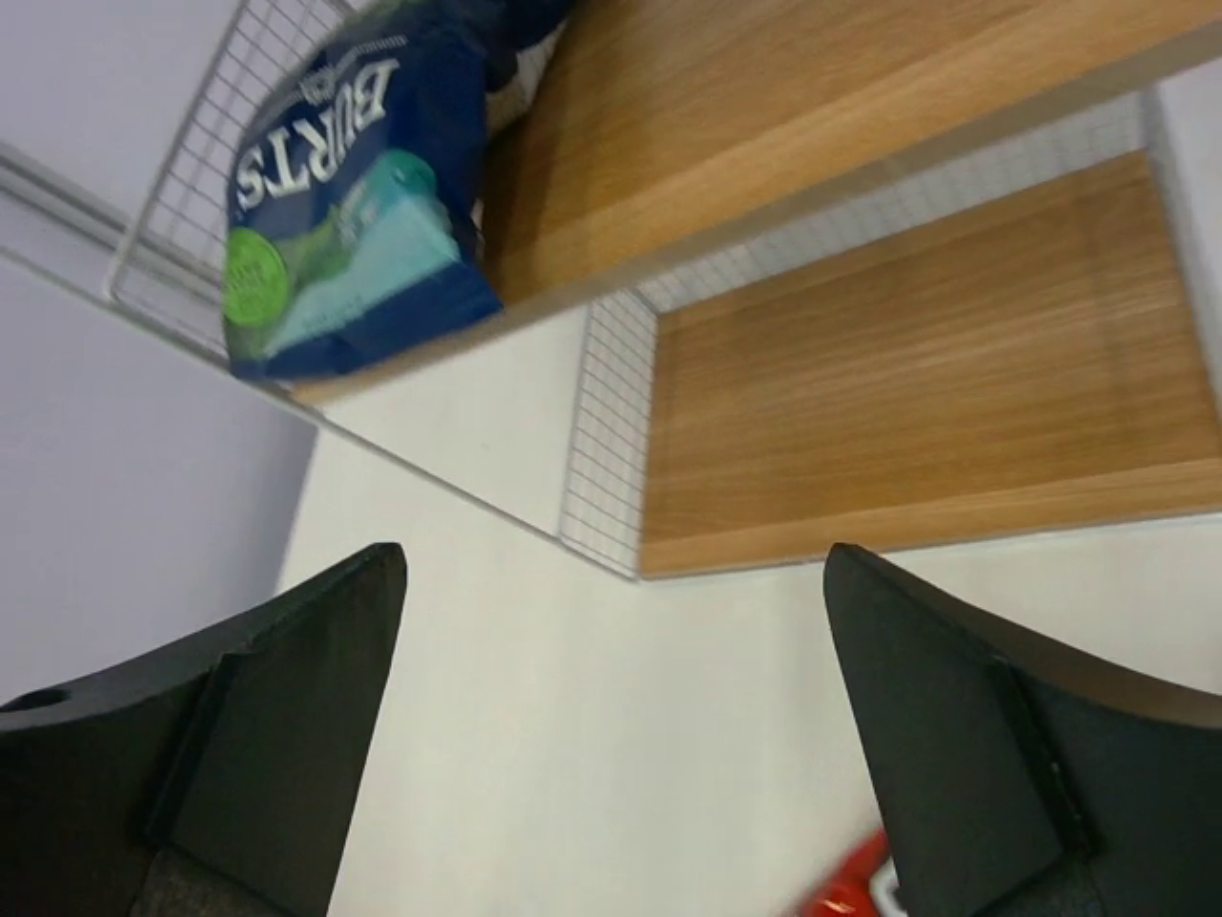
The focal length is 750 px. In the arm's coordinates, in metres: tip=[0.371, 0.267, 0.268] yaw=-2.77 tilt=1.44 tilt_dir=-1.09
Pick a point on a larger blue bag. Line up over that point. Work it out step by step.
Larger blue bag: at (358, 163)
Spot straight below the gripper: (961, 742)
Gap right in the picture ≈ -0.051 m
Gap up in the picture ≈ 0.112 m
Picture right, in the arm's axes = (cos(yaw), sin(yaw)) = (cos(-2.77), sin(-2.77)) = (-0.932, -0.363)
Picture up, in the arm's axes = (-sin(yaw), cos(yaw)) = (0.363, -0.932)
Move = gap right × picture right + gap up × picture up = -0.051 × (-0.932, -0.363) + 0.112 × (0.363, -0.932) = (0.088, -0.086) m
New position = tip + move = (0.371, 0.267) + (0.088, -0.086) = (0.459, 0.181) m
Length of the move = √(0.088² + (-0.086)²) = 0.123 m
Lined up already (within 0.02 m)? 0.123 ≥ 0.02, so no
